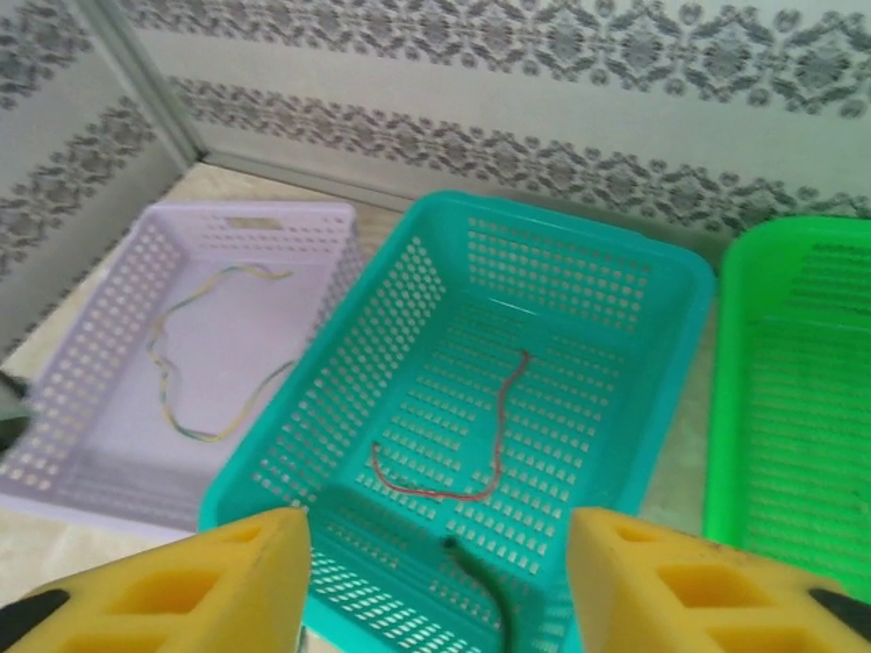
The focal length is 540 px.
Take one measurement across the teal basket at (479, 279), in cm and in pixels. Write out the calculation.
Actual size ≈ 25.8 cm
Edge pixels: (301, 361), (639, 501)
Apparent size = √((639 - 301)² + (501 - 361)²) = 366 px
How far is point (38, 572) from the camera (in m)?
0.471
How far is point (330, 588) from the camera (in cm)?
35.4
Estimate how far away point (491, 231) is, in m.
0.488
